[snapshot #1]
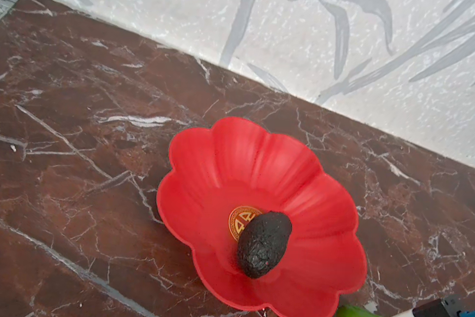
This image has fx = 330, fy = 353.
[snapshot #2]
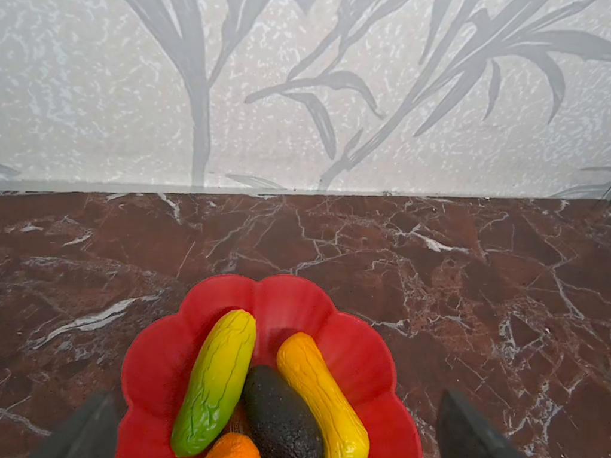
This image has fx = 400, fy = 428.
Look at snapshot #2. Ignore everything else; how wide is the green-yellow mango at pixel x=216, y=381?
4.6 cm
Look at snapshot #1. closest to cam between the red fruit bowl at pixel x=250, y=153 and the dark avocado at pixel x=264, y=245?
The dark avocado
